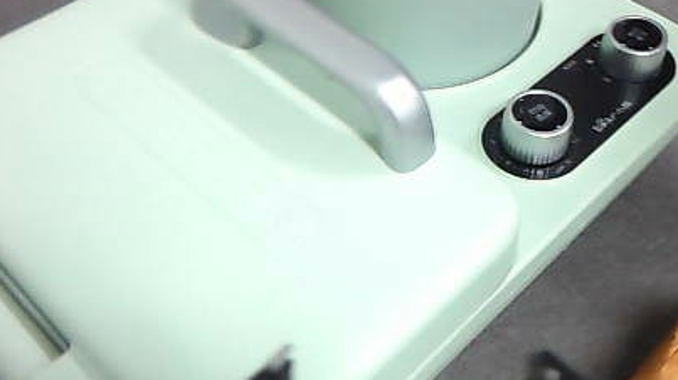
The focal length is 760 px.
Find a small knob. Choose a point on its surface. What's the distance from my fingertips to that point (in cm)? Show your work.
Where the fingertips would meet: at (419, 379), depth: about 12.3 cm
Small knob: at (537, 120), depth: about 36.1 cm
Ahead = object depth - fingertip depth = 36.1 - 12.3 = 23.8 cm
Right of the fingertips: about 5.8 cm
Down from the fingertips: about -6.5 cm
Distance = sqrt(ahead^2 + right^2 + down^2) = sqrt(23.8^2 + 5.8^2 + (-6.5)^2) = 25.3 cm
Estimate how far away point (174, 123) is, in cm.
34.0
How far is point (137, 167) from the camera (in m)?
0.323
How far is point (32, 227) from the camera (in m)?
0.302
